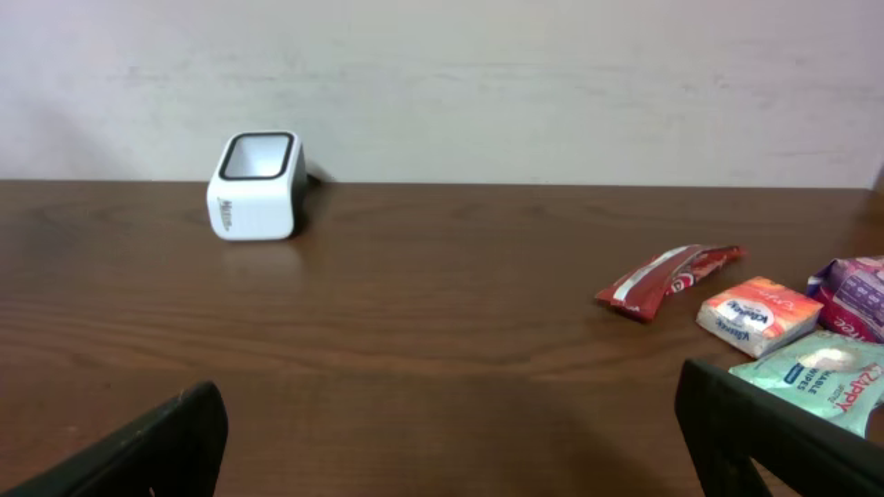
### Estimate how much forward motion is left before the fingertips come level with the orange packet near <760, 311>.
It's 213 millimetres.

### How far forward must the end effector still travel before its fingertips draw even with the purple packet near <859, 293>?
That'd be 217 millimetres.

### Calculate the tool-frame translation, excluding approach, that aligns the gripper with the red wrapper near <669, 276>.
The alignment correction needed for the red wrapper near <669, 276> in the gripper's frame is 195 millimetres right and 109 millimetres down.

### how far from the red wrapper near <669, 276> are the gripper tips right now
Roughly 346 millimetres.

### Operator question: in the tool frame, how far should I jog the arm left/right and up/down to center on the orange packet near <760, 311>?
Aligning the claw with the orange packet near <760, 311> in the gripper's own frame takes 240 millimetres right and 111 millimetres down.

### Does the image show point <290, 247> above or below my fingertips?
In the image, point <290, 247> is above the fingertips.

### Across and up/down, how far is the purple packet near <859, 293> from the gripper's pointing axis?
It's 313 millimetres right and 98 millimetres down in the gripper's frame.

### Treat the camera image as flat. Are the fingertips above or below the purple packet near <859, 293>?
In the camera image, the fingertips are below the purple packet near <859, 293>.

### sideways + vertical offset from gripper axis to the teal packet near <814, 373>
To line the gripper up with the teal packet near <814, 373> in its own frame, it should move 231 millimetres right and 114 millimetres down.

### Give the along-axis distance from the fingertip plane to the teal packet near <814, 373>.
Around 147 millimetres forward.

